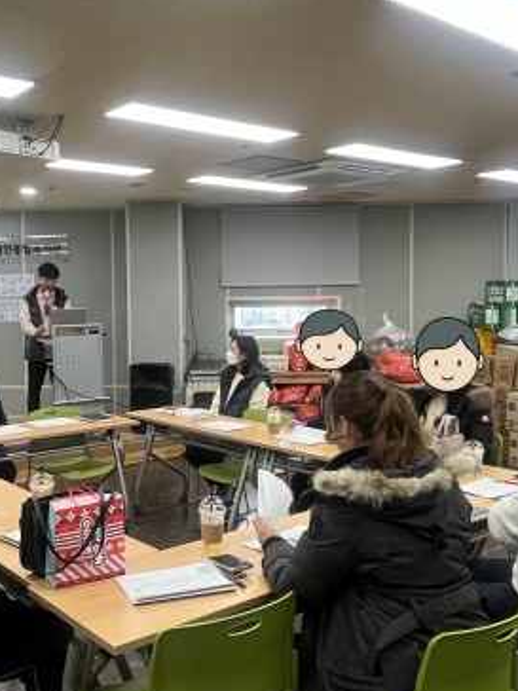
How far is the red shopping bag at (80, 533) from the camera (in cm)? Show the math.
Endpoints: (83, 491), (83, 583)
Actual size ≈ 27.6 cm
Size in pixels = 583 − 491 = 92 px
Focal length ≈ 690 px
Distance = focal length × actual size ÷ size in pixels = 690 × 27.6 ÷ 92 = 207.0 cm
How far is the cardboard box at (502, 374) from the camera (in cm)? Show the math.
Endpoints: (507, 355), (507, 390)
Actual size ≈ 33.5 cm
Size in pixels = 390 − 355 = 35 px
Distance = focal length × actual size ÷ size in pixels = 690 × 33.5 ÷ 35 = 660.4 cm
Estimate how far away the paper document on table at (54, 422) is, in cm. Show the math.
Endpoints: (26, 424), (82, 418)
Actual size ≈ 38.2 cm
Size in pixels = √((82 − 26)² + (424 − 418)²) = 56 px
Distance = focal length × actual size ÷ size in pixels = 690 × 38.2 ÷ 56 = 470.7 cm
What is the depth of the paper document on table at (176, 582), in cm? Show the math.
Endpoints: (122, 591), (225, 574)
Actual size ≈ 30.5 cm
Size in pixels = √((225 − 122)² + (591 − 574)²) = 104 px
Distance = focal length × actual size ÷ size in pixels = 690 × 30.5 ÷ 104 = 202.4 cm
